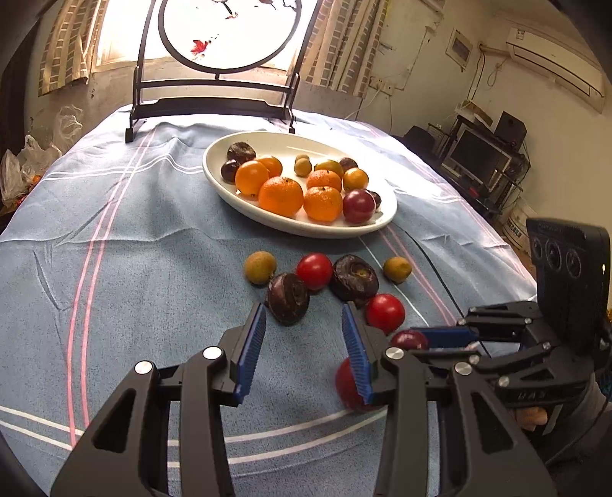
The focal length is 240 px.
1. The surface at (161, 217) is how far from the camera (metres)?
0.194 meters.
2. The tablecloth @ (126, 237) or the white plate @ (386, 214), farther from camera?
The white plate.
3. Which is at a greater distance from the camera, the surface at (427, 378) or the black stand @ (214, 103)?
The black stand @ (214, 103).
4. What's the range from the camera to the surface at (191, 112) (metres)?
0.392 meters.
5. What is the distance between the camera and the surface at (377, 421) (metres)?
0.122 meters.
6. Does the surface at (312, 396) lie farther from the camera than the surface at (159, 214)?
Nope.
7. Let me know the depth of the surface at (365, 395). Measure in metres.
0.067 meters.
